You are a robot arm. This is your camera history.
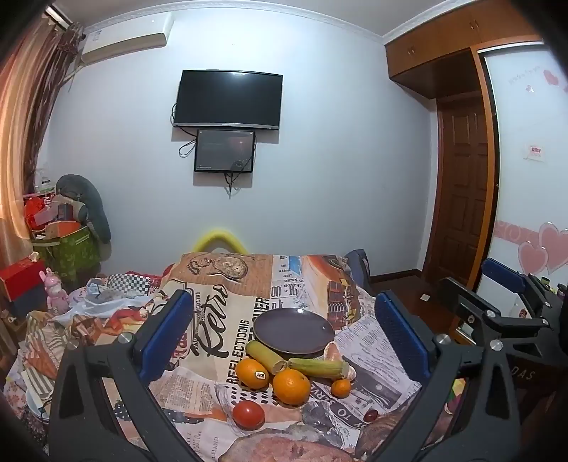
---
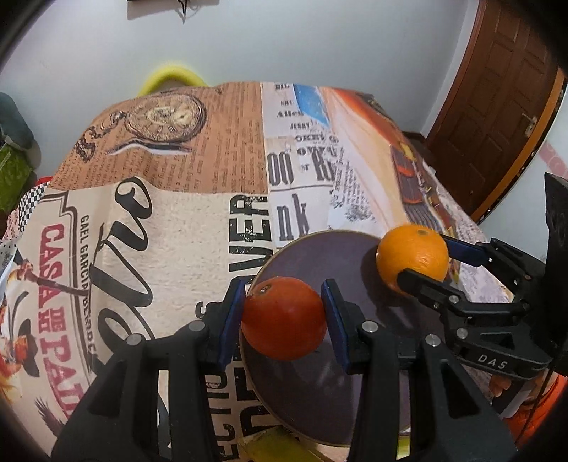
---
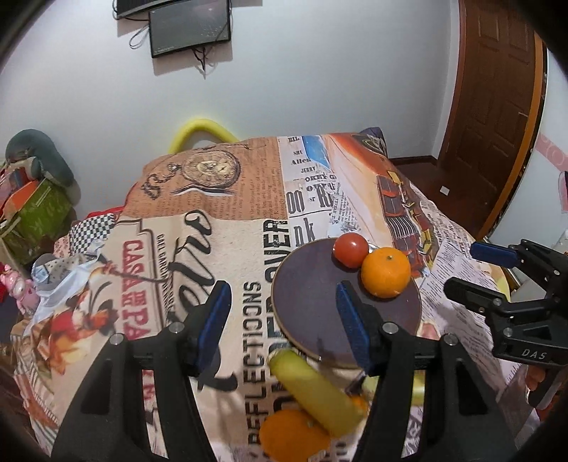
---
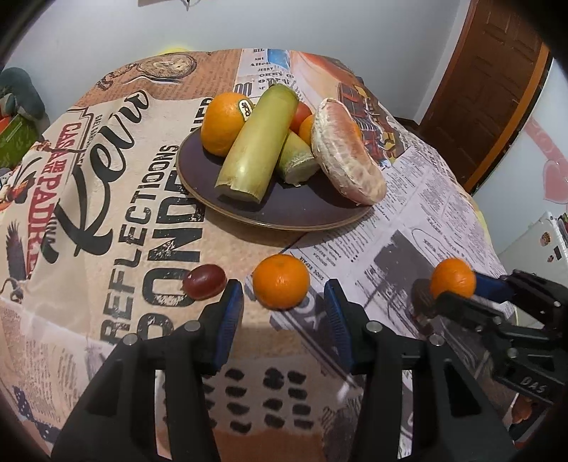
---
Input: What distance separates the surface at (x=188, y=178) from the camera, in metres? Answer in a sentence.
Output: The surface at (x=188, y=178) lies at roughly 0.15 m from the camera.
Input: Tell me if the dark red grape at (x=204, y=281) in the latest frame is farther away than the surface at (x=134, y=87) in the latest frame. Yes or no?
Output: no
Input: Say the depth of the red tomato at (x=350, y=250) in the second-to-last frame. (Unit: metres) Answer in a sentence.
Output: The range from the camera to the red tomato at (x=350, y=250) in the second-to-last frame is 0.27 m.
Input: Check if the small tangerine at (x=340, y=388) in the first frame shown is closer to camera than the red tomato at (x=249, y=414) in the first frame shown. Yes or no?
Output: no
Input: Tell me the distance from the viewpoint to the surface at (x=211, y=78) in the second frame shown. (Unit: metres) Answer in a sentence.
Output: The surface at (x=211, y=78) in the second frame shown is at a depth of 0.83 m.
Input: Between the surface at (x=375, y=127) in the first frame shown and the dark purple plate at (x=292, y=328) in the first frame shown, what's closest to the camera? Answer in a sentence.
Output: Comparing the surface at (x=375, y=127) in the first frame shown with the dark purple plate at (x=292, y=328) in the first frame shown, the nearer to the camera is the dark purple plate at (x=292, y=328) in the first frame shown.
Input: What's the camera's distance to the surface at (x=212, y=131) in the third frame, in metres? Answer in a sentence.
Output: The distance between the lens and the surface at (x=212, y=131) in the third frame is 1.05 m.
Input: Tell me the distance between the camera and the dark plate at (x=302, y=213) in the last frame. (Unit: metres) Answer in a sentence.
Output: The range from the camera to the dark plate at (x=302, y=213) in the last frame is 0.16 m.
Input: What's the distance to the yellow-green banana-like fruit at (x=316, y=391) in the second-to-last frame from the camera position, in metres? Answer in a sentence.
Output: The camera's distance to the yellow-green banana-like fruit at (x=316, y=391) in the second-to-last frame comes out to 0.15 m.
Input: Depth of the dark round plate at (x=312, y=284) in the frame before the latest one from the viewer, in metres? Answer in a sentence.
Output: The estimated depth of the dark round plate at (x=312, y=284) in the frame before the latest one from the camera is 0.27 m.
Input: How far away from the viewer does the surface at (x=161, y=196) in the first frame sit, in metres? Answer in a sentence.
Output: The camera is separated from the surface at (x=161, y=196) in the first frame by 1.33 m.
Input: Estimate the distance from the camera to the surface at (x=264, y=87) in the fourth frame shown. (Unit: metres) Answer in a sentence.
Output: The surface at (x=264, y=87) in the fourth frame shown is at a depth of 0.31 m.
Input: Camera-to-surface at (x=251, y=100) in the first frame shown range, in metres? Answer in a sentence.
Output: In camera coordinates, the surface at (x=251, y=100) in the first frame shown has a depth of 1.28 m.
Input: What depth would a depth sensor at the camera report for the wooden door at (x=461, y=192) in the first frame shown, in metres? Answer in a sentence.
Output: The range from the camera to the wooden door at (x=461, y=192) in the first frame shown is 1.55 m.
